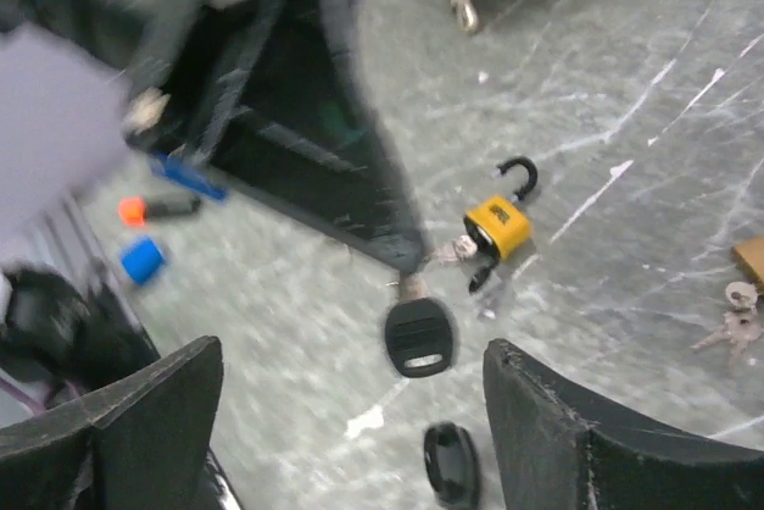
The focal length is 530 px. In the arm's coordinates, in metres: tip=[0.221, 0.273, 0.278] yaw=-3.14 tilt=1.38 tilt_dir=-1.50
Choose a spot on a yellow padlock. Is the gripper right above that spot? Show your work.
Yellow padlock: pixel (496, 223)
Where the gripper would land: (505, 481)
Offset right in the picture ~ 0.019 m
Offset up in the picture ~ 0.192 m
Picture right, in the arm's axes = (cos(yaw), sin(yaw)) = (cos(-3.14), sin(-3.14)) = (-1.000, -0.002)
Picture up, in the arm's axes = (-sin(yaw), cos(yaw)) = (0.002, -1.000)
Move = offset right * picture right + offset up * picture up = 0.019 * (-1.000, -0.002) + 0.192 * (0.002, -1.000) = (-0.019, -0.192) m
New position = tip + move = (0.221, 0.273) + (-0.019, -0.192) = (0.202, 0.081) m
Length of the move = sqrt((-0.019)**2 + (-0.192)**2) = 0.193 m
Lined up (within 0.02 m)? 0.193 >= 0.02, so no
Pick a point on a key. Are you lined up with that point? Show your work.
Key: pixel (417, 325)
Where the gripper would land: (505, 481)
Offset right in the picture ~ 0.007 m (measured in the arm's xy plane; from this camera angle, the point appears left of the landing spot)
Offset up in the picture ~ 0.023 m
Picture right, in the arm's axes = (cos(yaw), sin(yaw)) = (cos(-3.14), sin(-3.14)) = (-1.000, -0.002)
Picture up, in the arm's axes = (-sin(yaw), cos(yaw)) = (0.002, -1.000)
Move = offset right * picture right + offset up * picture up = 0.007 * (-1.000, -0.002) + 0.023 * (0.002, -1.000) = (-0.007, -0.023) m
New position = tip + move = (0.221, 0.273) + (-0.007, -0.023) = (0.214, 0.250) m
Length of the move = sqrt((-0.007)**2 + (-0.023)**2) = 0.024 m
Lined up (within 0.02 m)? 0.024 >= 0.02, so no
